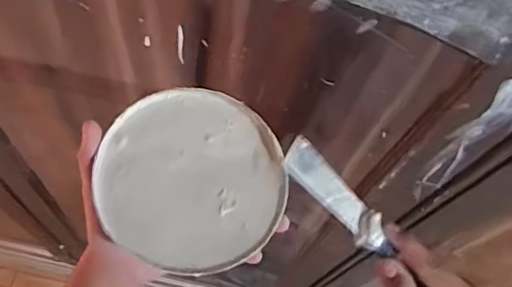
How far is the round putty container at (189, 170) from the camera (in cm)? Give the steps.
Endpoints: (91, 181), (289, 181)
Real span ≈ 15.8 cm
Apparent span = 289 - 91 = 198 px
Focal length ≈ 500 px
Depth = focal length * real span / apparent span = 500 * 15.8 / 198 = 39.9 cm
